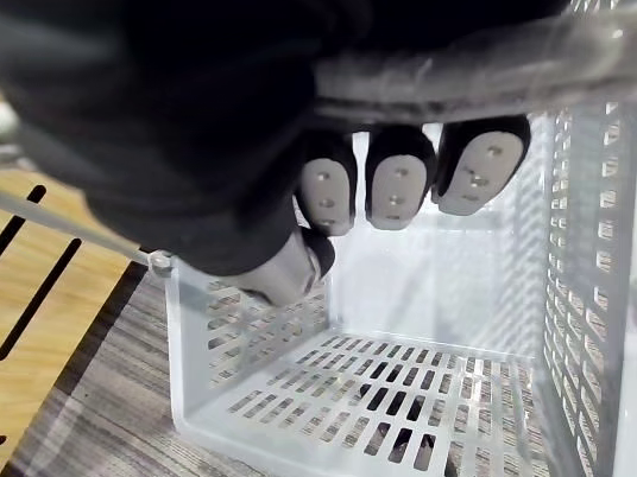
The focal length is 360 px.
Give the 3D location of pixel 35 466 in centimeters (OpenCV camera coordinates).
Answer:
(-54.8, 44.3, 68.8)

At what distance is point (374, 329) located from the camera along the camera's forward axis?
40.7cm

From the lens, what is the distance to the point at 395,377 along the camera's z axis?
0.308 meters

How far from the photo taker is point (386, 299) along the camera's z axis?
0.404 meters

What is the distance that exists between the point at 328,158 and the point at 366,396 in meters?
0.249

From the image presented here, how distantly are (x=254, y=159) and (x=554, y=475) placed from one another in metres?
0.235

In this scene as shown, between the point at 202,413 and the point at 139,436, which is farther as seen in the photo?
the point at 139,436

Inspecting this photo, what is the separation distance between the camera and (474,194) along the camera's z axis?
9.8 cm

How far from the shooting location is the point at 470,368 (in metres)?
0.318

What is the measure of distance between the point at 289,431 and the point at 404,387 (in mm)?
103

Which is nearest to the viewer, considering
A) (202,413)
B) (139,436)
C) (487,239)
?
(202,413)

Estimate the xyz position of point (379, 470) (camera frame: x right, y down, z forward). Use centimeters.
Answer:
(3.7, 13.8, 21.2)

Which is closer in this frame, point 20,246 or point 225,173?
point 225,173

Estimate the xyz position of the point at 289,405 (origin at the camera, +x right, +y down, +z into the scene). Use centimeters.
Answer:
(-2.2, 12.7, 27.3)

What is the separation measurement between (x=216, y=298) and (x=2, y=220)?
0.381 m

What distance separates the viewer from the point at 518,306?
35.4 centimetres

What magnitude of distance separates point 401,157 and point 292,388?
0.255 metres

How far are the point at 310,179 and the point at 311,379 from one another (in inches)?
9.94

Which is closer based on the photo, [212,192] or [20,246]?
[212,192]

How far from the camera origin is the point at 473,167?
88 mm

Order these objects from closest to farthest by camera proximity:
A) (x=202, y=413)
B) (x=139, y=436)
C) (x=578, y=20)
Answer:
1. (x=578, y=20)
2. (x=202, y=413)
3. (x=139, y=436)

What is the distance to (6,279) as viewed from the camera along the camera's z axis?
49.4 centimetres

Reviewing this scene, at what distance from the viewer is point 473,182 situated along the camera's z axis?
94mm
